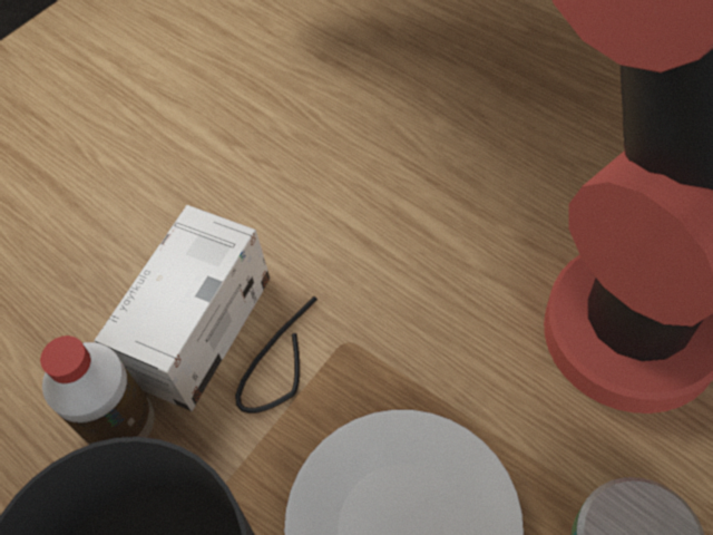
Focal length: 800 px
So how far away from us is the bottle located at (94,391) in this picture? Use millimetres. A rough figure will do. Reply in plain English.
That's 555 mm.

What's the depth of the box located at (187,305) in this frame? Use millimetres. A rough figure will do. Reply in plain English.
Approximately 608 mm.

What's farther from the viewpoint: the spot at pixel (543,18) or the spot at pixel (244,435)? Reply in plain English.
Looks like the spot at pixel (543,18).

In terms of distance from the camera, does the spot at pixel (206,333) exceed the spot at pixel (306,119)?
no

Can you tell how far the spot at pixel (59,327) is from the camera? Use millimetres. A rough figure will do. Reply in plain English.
It's 694 mm away.

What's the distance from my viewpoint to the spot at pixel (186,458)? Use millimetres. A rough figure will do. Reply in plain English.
It's 537 mm away.

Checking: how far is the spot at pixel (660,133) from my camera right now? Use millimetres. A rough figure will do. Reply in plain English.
About 433 mm from the camera.

